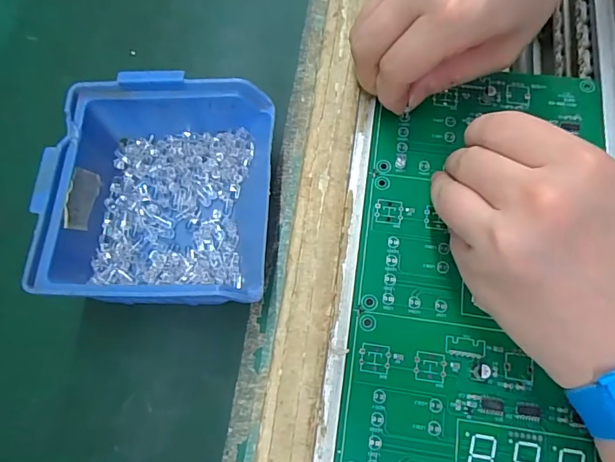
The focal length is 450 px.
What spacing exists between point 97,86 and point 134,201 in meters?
0.058

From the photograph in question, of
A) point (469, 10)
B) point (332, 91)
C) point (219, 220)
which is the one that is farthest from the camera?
point (332, 91)

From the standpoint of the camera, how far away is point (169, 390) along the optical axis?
0.209 meters

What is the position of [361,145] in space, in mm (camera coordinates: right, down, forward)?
(30, -48, 251)

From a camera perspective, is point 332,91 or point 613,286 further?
point 332,91

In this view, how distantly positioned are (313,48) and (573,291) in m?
0.190

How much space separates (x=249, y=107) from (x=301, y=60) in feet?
0.213

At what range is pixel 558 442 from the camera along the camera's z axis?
7.95 inches

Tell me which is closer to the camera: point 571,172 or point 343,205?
point 571,172

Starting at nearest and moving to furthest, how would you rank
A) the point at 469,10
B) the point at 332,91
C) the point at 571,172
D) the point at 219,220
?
the point at 571,172 → the point at 469,10 → the point at 219,220 → the point at 332,91

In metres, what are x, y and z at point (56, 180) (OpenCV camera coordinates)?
(-0.110, -0.022, 0.196)

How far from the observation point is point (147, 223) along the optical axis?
0.231 metres

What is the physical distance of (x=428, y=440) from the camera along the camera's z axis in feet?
0.667

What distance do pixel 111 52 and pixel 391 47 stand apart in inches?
6.81

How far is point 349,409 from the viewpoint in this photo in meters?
0.208

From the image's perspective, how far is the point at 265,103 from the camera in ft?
0.714

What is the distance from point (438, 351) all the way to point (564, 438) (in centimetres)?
6.5

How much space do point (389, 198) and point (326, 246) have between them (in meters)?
0.048

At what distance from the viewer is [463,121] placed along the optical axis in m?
0.258

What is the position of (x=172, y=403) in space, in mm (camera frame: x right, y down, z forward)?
(-62, 80, 207)

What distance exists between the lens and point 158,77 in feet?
0.681

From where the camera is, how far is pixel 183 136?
237 millimetres

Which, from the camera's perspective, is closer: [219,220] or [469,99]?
[219,220]
